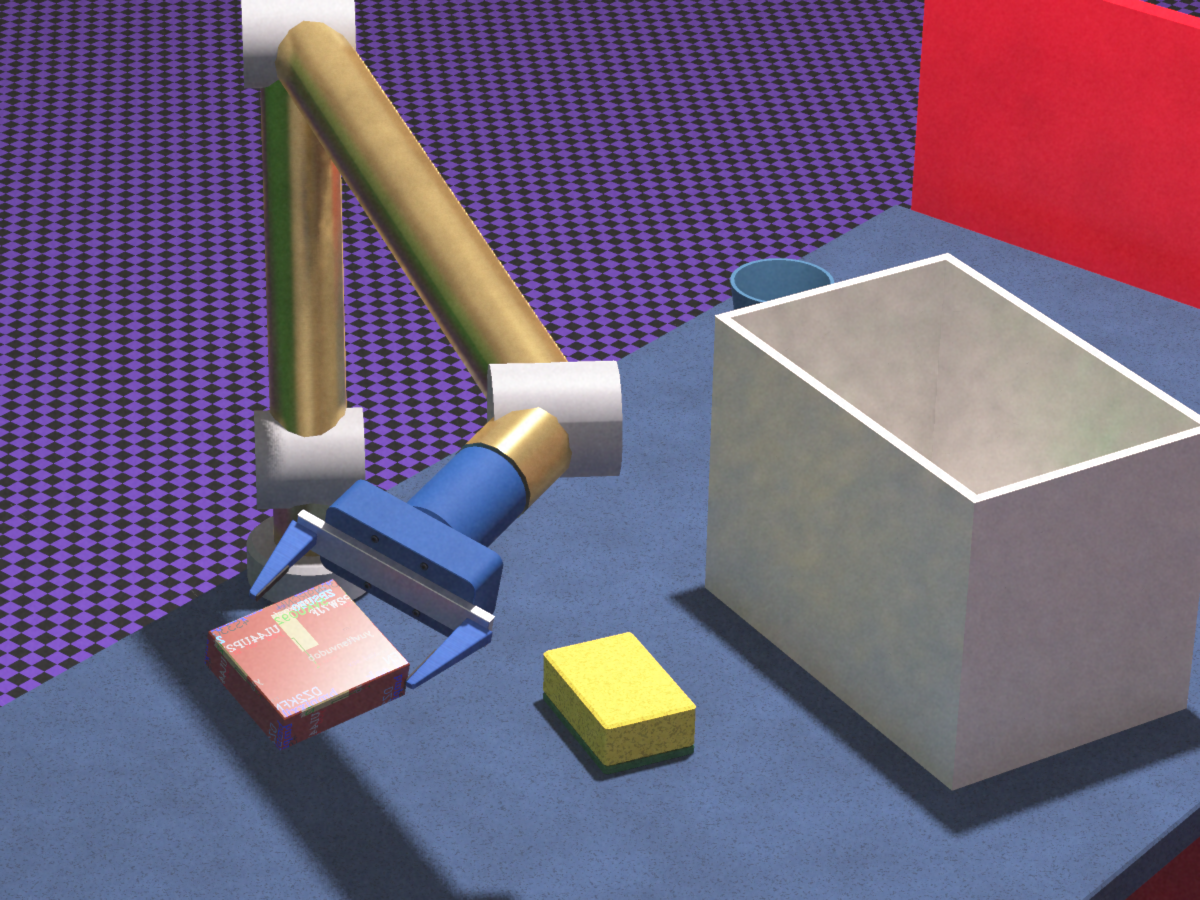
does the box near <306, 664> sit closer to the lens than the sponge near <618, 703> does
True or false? True.
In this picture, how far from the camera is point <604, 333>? About 14.8 ft.
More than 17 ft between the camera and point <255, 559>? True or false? False.
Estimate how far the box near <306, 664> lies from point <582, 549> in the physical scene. About 2.3 ft.
